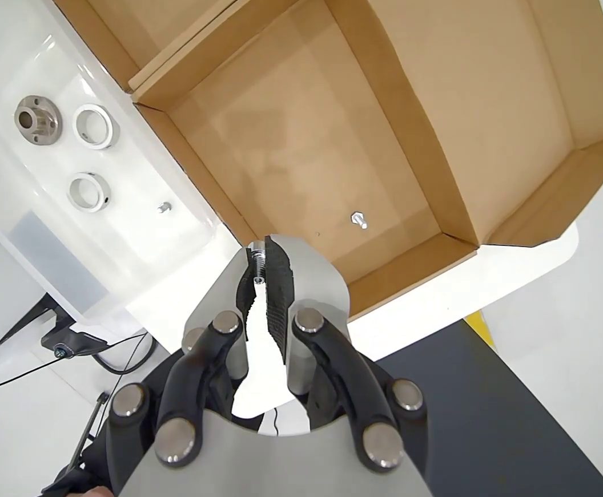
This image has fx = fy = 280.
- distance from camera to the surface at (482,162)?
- 28.2 centimeters
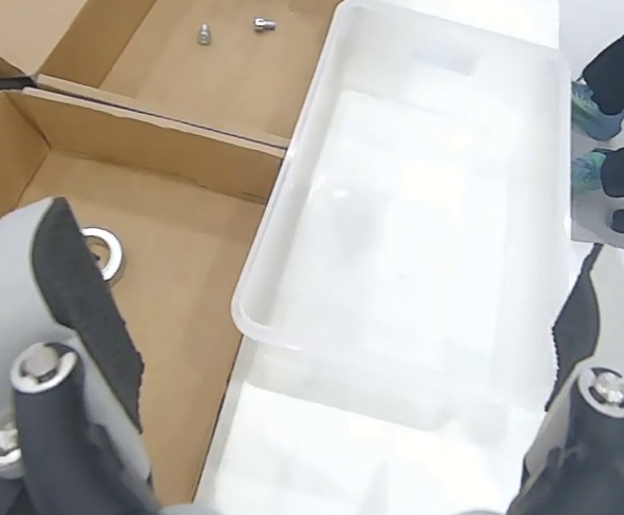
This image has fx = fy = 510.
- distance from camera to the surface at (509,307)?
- 40.3 centimeters
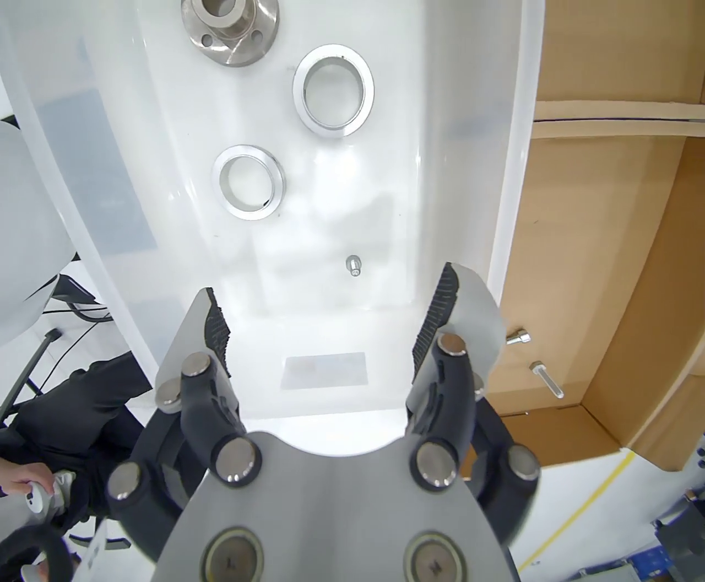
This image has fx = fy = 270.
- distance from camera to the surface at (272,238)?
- 21.5 centimeters
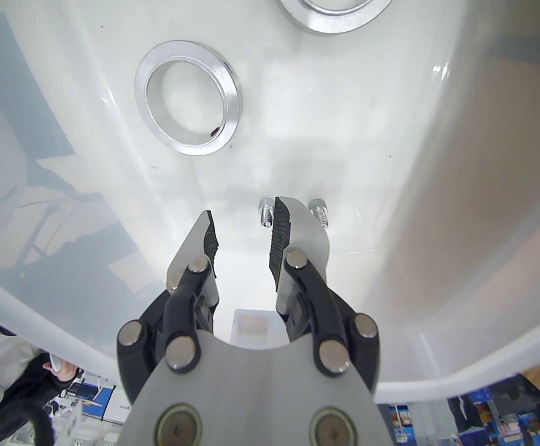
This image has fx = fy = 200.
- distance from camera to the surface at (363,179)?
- 12.6 centimeters
